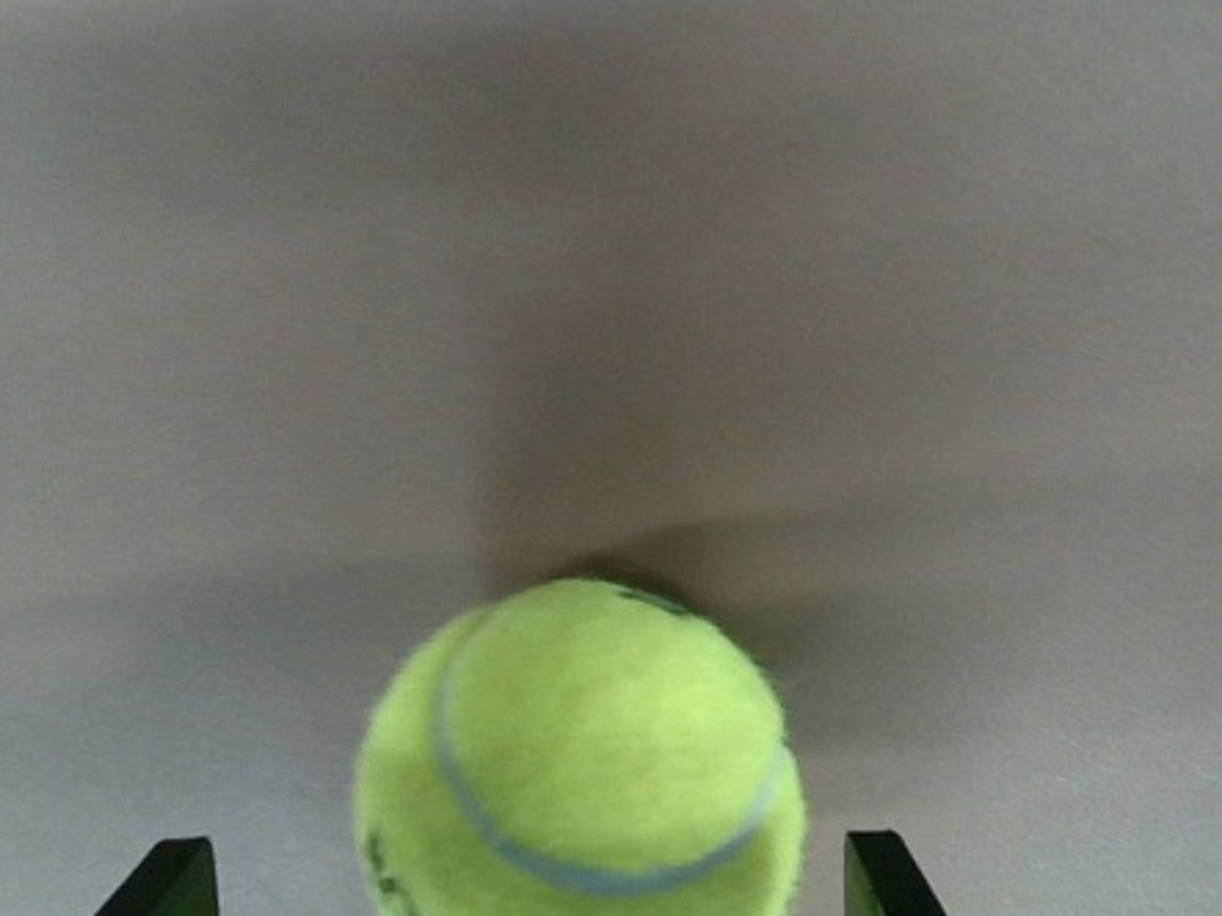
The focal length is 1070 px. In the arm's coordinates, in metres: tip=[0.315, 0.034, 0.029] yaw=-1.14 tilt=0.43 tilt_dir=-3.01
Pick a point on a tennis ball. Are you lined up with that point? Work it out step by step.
Tennis ball: at (575, 812)
Spot straight below the gripper: (532, 853)
Gap right in the image ≈ 0.009 m
Gap up in the image ≈ 0.024 m
Image right, in the arm's axes = (cos(yaw), sin(yaw)) = (cos(-1.14), sin(-1.14)) = (0.418, -0.909)
Image up, in the arm's axes = (-sin(yaw), cos(yaw)) = (0.909, 0.418)
Move = gap right · image right + gap up · image up = 0.009 · (0.418, -0.909) + 0.024 · (0.909, 0.418) = (0.026, 0.002) m
New position = tip + move = (0.315, 0.034) + (0.026, 0.002) = (0.341, 0.036) m
Distance to move = √(0.026² + 0.002²) = 0.026 m
Lined up (within 0.02 m)? 0.026 ≥ 0.02, so no
